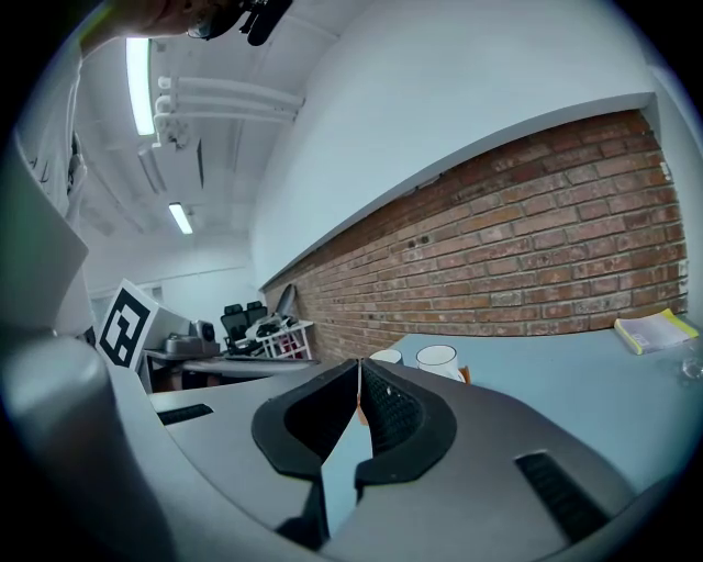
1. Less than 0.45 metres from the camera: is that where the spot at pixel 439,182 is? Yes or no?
No
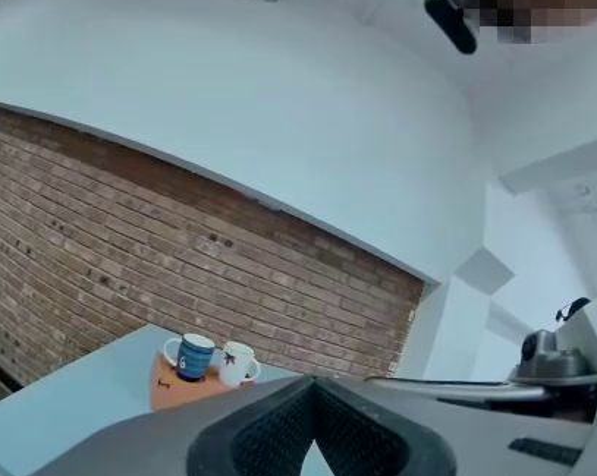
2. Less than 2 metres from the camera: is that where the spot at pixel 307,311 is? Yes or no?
Yes
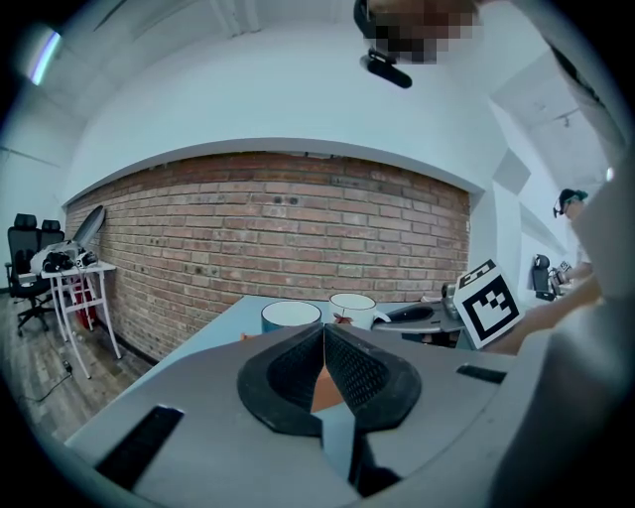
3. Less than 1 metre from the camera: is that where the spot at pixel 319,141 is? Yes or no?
Yes
